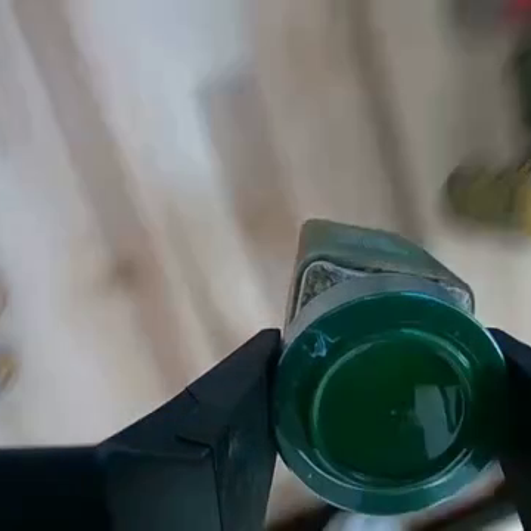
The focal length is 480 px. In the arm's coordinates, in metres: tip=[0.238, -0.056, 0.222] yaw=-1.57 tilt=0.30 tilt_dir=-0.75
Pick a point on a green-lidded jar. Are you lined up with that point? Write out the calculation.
Green-lidded jar: pixel (390, 396)
Where the gripper would land: (383, 350)
Offset right in the image: about -0.005 m
Offset up in the image: about -0.001 m
Image right, in the arm's axes = (cos(yaw), sin(yaw)) = (cos(-1.57), sin(-1.57)) = (0.001, -1.000)
Image up, in the arm's axes = (-sin(yaw), cos(yaw)) = (1.000, 0.001)
Move = offset right * image right + offset up * image up = -0.005 * (0.001, -1.000) + (-0.001) * (1.000, 0.001) = (-0.001, 0.005) m
Goal = tip + move = (0.238, -0.056) + (-0.001, 0.005) = (0.237, -0.051) m
Distance to move = sqrt((-0.001)^2 + 0.005^2) = 0.005 m
Lined up (within 0.02 m)? 0.005 < 0.02, so yes
